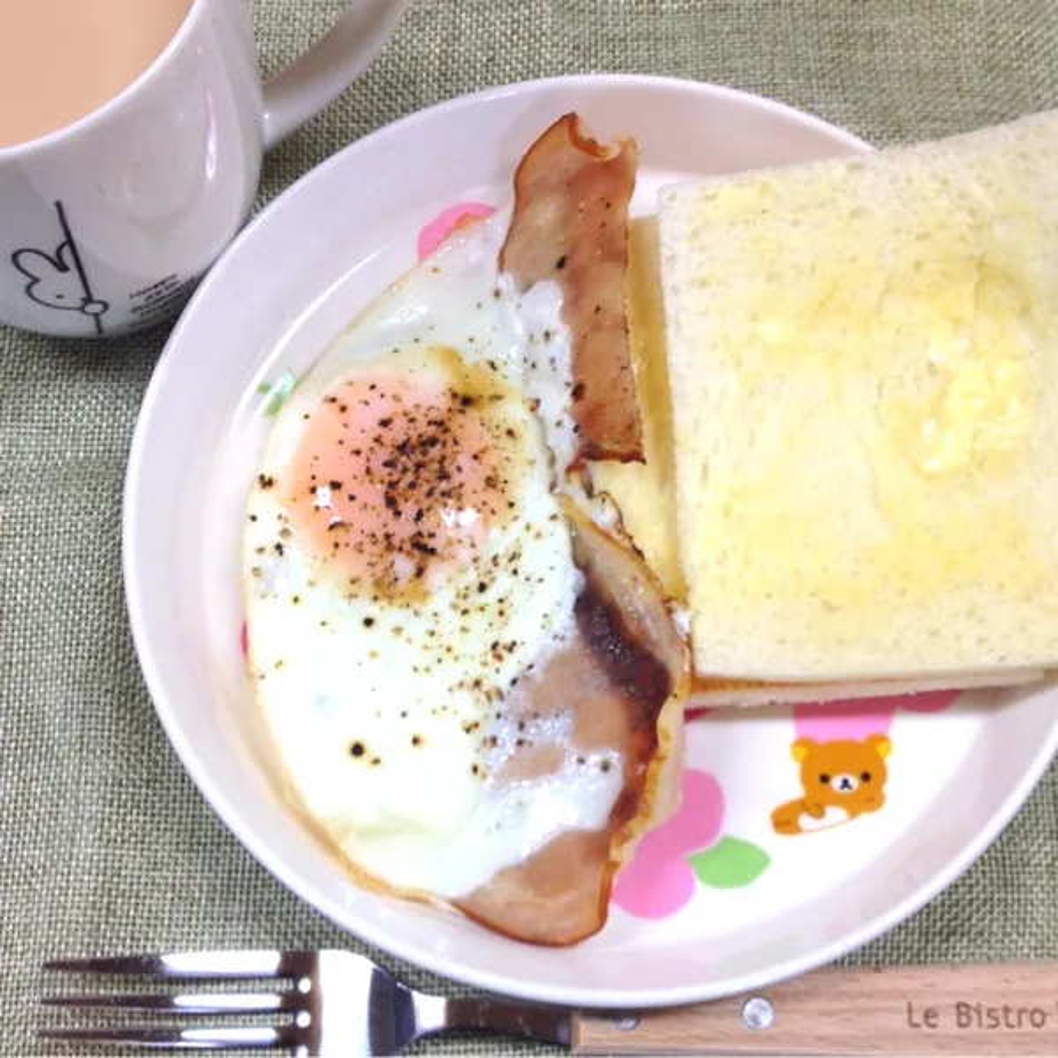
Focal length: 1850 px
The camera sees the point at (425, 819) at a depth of 0.375 meters.
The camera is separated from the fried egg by 0.391 meters.
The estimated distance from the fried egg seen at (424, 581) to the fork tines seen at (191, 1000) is 0.098 meters.
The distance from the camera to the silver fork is 0.375 meters.
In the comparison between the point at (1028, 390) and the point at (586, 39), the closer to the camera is the point at (1028, 390).
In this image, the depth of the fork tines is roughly 0.375 meters.
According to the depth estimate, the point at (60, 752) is 0.395 meters from the camera.
